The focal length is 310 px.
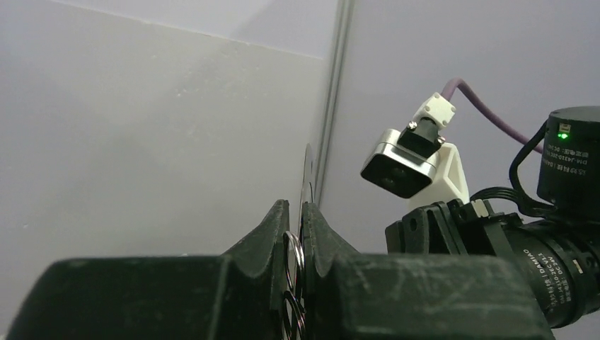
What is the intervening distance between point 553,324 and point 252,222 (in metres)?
0.75

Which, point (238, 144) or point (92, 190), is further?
point (238, 144)

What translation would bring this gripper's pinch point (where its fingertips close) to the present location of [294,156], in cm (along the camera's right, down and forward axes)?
(-1.3, -6.4, 75.0)

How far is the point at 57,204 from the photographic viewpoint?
525 millimetres

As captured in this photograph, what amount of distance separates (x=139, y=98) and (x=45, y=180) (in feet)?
0.68

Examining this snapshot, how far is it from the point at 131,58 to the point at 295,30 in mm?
403

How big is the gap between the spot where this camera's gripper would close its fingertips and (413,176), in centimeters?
8.9

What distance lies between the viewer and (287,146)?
0.87 metres

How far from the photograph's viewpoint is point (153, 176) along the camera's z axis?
0.63 metres

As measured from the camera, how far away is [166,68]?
0.59m

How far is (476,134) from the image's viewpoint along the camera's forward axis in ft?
2.14

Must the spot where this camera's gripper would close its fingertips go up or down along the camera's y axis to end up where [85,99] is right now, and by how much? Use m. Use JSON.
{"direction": "up", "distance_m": 0.142}

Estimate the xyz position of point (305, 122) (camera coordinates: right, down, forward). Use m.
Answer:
(0.016, -0.142, 0.888)

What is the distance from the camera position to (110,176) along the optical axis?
573 mm

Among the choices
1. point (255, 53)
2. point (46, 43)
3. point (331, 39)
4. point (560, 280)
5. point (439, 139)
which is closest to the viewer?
point (560, 280)

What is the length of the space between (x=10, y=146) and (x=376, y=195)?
0.76m

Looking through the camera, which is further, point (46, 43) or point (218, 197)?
point (218, 197)

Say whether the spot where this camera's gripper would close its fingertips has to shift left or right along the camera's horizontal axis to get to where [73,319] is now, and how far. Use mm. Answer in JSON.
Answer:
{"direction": "left", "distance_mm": 20}

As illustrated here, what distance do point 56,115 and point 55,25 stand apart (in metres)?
0.14

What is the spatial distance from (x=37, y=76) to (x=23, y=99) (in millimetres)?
40

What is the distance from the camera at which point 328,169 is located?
952 mm

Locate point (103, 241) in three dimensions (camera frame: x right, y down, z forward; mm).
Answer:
(-385, 136, 595)

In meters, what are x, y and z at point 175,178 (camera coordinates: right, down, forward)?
(-0.271, 0.013, 0.665)

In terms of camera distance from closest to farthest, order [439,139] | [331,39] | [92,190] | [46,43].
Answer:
1. [439,139]
2. [46,43]
3. [92,190]
4. [331,39]

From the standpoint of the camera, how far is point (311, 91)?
870 millimetres

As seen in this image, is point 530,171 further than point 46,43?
Yes

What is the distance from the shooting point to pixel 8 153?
18.26 inches
